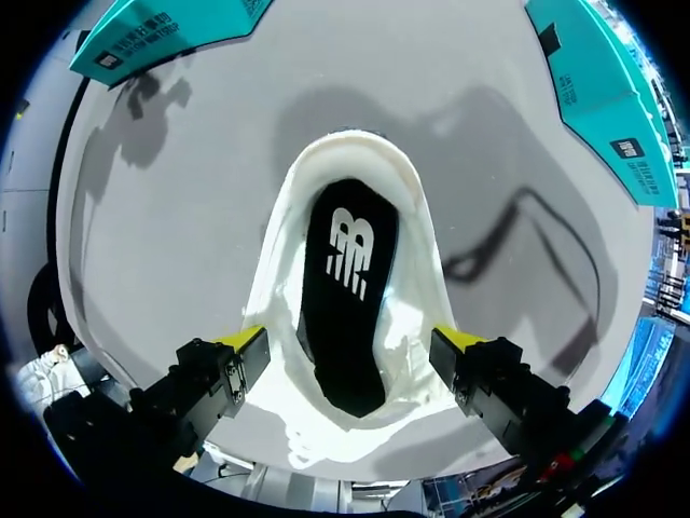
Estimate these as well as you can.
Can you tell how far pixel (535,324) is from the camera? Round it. About 19 cm.
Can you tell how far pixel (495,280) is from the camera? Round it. About 19 cm.
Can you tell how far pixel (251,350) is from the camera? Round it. About 9 cm.
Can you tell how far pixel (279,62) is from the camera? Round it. About 17 cm.
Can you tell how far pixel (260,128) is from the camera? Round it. About 18 cm.
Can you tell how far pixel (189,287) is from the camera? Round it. About 20 cm.
